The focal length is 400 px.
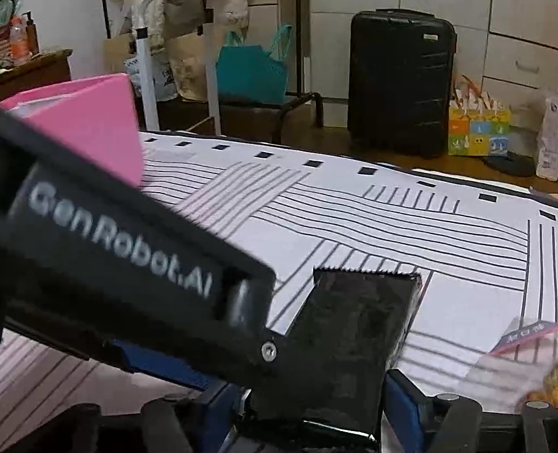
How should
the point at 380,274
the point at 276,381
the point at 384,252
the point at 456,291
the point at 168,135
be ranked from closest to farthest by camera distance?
the point at 276,381, the point at 380,274, the point at 456,291, the point at 384,252, the point at 168,135

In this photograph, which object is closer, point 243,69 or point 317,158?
point 317,158

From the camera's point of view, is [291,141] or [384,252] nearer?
[384,252]

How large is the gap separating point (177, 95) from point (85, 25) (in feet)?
1.994

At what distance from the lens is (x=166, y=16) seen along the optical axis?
141.9cm

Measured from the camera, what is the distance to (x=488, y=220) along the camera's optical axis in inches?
11.21

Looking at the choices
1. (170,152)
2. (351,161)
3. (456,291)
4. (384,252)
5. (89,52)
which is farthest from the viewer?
(89,52)

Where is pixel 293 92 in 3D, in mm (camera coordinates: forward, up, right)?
(1598, 546, 52)

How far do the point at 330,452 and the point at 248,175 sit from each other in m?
0.280

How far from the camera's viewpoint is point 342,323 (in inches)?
6.64

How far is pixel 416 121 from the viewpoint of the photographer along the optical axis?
138.1 centimetres

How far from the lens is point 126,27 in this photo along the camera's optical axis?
163.0 cm

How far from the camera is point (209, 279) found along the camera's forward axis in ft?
0.282

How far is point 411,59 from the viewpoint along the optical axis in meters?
1.256

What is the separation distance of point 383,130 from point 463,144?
0.324m

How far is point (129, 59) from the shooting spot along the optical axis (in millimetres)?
1537

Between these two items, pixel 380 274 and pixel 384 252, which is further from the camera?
pixel 384 252

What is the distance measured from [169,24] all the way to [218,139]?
4.045 feet

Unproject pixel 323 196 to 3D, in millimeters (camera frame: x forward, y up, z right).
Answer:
(328, 25, 36)

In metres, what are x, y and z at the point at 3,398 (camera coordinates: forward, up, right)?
(0.171, -0.086, -0.154)

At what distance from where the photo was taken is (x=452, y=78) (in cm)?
140.1

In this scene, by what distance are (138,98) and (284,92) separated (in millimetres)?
677

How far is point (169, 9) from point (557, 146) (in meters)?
1.592
